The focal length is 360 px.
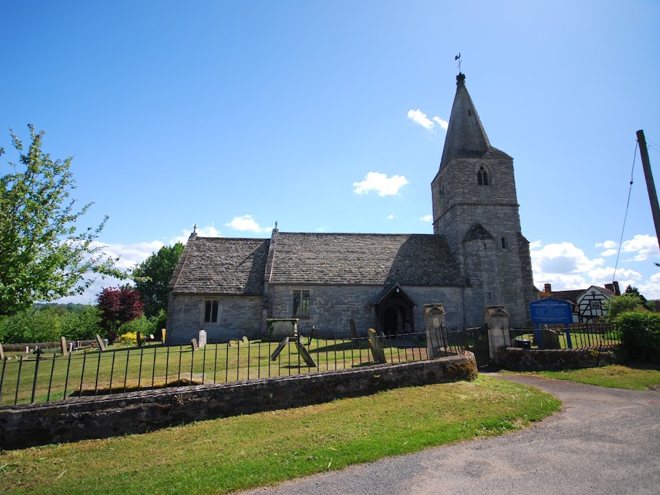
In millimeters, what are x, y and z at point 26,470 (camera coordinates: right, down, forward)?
(-4785, 3520, 5799)

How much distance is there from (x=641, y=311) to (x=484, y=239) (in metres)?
12.8

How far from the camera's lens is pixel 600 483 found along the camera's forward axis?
457 cm

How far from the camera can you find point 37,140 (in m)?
9.15

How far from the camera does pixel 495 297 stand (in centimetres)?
2493

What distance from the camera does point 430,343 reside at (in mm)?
11981

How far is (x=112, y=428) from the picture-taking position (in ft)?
23.2

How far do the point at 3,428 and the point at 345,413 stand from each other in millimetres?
6324

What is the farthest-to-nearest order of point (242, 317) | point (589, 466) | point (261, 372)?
point (242, 317) > point (261, 372) > point (589, 466)

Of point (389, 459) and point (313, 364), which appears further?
point (313, 364)

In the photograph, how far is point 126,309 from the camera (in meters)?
34.3

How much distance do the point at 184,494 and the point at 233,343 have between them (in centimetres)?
1673

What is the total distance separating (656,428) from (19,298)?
13498 mm

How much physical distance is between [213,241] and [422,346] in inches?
727

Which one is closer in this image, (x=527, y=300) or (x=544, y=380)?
(x=544, y=380)

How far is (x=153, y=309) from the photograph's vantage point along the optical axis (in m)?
52.3

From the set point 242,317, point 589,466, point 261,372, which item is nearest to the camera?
point 589,466

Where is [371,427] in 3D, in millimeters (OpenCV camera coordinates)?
(795, 3407, 6760)

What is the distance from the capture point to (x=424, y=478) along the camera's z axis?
193 inches

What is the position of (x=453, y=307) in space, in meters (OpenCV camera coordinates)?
(8.70, 4.24, 24.93)

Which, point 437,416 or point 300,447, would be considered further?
point 437,416

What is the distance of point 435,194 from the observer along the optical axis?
107 feet

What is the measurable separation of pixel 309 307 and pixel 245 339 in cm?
536
